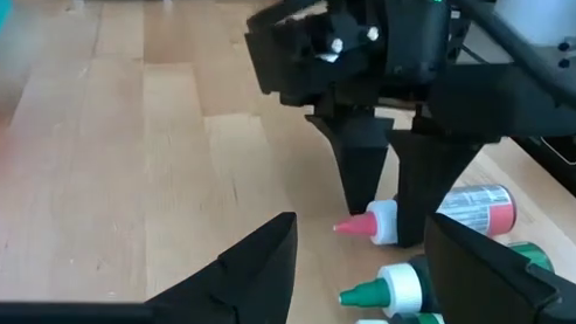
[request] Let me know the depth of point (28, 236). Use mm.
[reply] 233 millimeters
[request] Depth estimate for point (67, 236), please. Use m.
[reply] 0.235 meters
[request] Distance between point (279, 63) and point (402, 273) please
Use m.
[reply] 0.124 meters
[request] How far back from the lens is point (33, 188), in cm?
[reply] 26.2 centimeters
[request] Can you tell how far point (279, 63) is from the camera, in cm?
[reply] 17.9 centimeters
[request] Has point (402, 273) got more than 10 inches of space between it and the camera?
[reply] no
